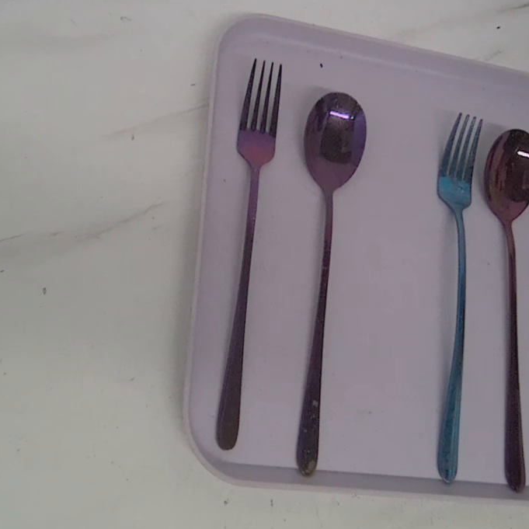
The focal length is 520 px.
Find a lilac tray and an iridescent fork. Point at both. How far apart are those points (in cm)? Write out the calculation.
Lilac tray: pixel (389, 333), depth ≈ 30.7 cm
Iridescent fork: pixel (259, 110), depth ≈ 32.5 cm
Difference in the image plane ≈ 14.8 cm
Depth difference = 32.5 − 30.7 = 1.8 cm
Distance = √(difference in the image plane² + depth difference²) = √(14.8² + 1.8²) = 14.9 cm
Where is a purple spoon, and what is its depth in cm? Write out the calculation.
Pixel: (513, 162)
Edge pixels: (512, 129), (512, 489)
Span in pixels = 489 − 129 = 360 px
Real span ≈ 20.9 cm
Depth = focal length × real span ÷ span in pixels = 520 × 20.9 ÷ 360 = 30.2 cm
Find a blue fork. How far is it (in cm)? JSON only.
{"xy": [456, 165], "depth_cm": 34.4}
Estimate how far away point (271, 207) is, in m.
0.312
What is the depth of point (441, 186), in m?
0.338
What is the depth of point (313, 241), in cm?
31.2
